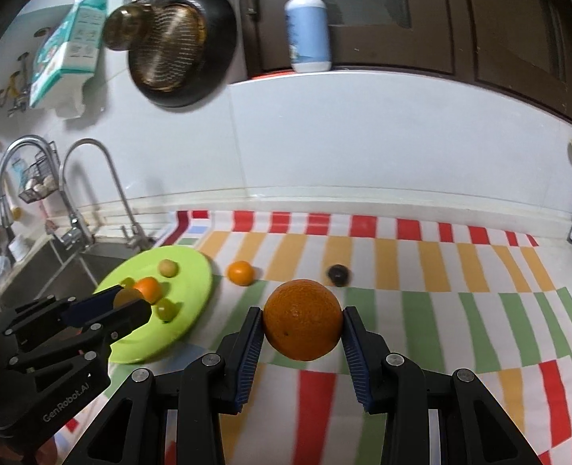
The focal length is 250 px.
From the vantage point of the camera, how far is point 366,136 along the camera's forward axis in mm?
335

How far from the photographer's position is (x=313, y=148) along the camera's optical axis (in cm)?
36.6

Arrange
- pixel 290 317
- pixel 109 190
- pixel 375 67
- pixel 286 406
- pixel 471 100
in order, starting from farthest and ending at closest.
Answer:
pixel 109 190, pixel 375 67, pixel 471 100, pixel 286 406, pixel 290 317

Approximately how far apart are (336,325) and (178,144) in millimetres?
435

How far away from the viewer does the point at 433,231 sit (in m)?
0.35

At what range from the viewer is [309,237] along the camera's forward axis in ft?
1.27

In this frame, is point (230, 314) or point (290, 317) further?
point (230, 314)

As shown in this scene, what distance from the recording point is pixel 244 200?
43.6 cm

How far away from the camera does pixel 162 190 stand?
483 mm

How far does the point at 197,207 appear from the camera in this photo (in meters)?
0.46

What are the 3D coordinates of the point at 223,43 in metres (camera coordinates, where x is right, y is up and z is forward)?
(-0.096, 0.278, 0.274)

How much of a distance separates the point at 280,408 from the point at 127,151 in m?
0.55

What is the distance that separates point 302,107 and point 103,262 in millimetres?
524

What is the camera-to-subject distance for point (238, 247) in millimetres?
389

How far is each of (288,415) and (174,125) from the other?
0.47 m

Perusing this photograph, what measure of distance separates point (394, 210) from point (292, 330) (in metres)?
0.33

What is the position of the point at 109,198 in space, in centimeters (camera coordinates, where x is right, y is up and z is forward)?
(-48.4, 10.0, 54.2)

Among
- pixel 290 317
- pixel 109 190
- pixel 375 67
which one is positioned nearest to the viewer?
pixel 290 317

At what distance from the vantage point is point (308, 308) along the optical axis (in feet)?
0.34

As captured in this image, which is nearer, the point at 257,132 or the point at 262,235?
the point at 257,132

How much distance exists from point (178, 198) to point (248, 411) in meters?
0.43

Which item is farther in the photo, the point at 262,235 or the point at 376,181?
the point at 262,235

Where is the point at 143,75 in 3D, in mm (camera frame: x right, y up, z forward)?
(-244, 267, 300)
